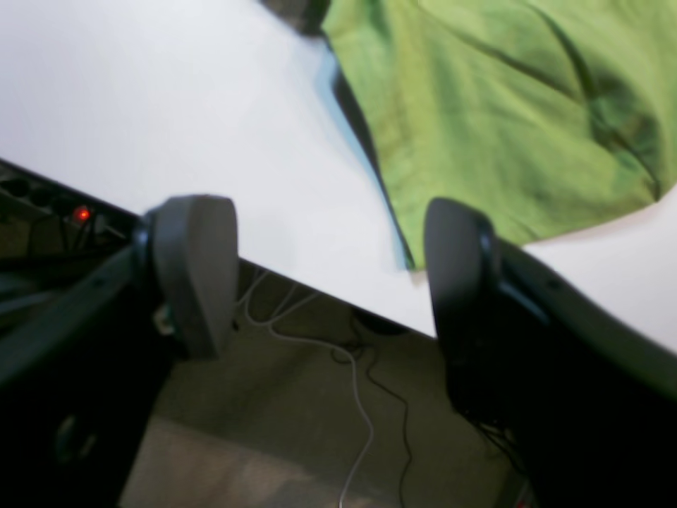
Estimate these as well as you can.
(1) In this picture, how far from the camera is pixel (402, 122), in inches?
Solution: 6.8 in
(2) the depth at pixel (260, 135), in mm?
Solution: 165 mm
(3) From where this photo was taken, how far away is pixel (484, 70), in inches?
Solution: 7.0 in
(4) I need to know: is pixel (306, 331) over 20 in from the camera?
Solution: yes
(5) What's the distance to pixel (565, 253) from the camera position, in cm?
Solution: 19.0 cm
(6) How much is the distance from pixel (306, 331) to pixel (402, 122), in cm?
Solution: 89.3 cm
